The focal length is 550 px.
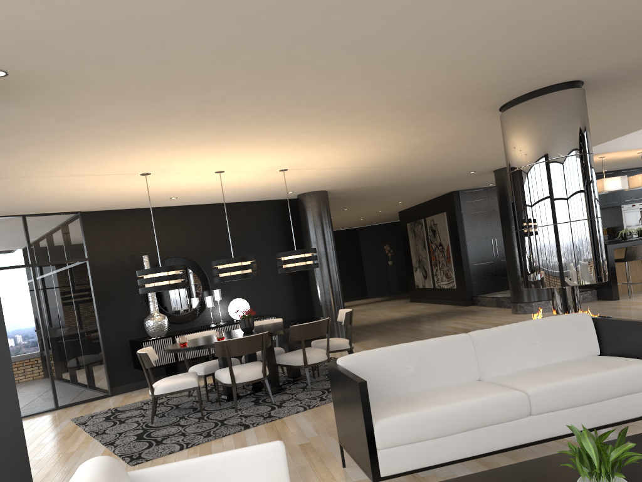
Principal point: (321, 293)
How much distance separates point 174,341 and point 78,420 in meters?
1.83

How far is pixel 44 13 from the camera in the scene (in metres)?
2.52

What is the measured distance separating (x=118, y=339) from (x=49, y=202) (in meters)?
2.26

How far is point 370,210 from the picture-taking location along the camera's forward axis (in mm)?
14798

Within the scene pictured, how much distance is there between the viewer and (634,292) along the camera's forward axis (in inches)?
433

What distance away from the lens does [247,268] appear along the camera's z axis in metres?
6.53

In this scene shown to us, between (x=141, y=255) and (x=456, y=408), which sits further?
(x=141, y=255)

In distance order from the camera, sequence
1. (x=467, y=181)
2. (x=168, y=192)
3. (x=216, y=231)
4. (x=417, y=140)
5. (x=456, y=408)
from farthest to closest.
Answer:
(x=467, y=181) > (x=216, y=231) > (x=168, y=192) > (x=417, y=140) > (x=456, y=408)

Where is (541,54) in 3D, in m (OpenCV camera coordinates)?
(1.65, -1.79, 4.15)

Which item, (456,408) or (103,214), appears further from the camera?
(103,214)

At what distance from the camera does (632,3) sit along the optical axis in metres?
3.43

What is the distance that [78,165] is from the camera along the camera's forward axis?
536 cm

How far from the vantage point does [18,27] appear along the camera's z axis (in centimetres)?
261

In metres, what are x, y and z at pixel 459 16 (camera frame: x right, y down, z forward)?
(0.81, -1.62, 3.24)

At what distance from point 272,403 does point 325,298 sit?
12.4 feet

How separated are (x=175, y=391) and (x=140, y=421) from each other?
24.7 inches

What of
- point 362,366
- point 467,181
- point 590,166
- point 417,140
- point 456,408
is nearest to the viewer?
point 456,408

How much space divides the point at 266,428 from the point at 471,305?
8.93 meters

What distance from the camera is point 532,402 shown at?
129 inches

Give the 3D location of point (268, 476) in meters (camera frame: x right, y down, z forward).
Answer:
(-0.21, 0.72, 2.17)

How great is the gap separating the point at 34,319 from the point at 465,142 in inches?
248

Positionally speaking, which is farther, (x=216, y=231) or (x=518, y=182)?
(x=216, y=231)

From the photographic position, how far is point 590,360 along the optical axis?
382 centimetres
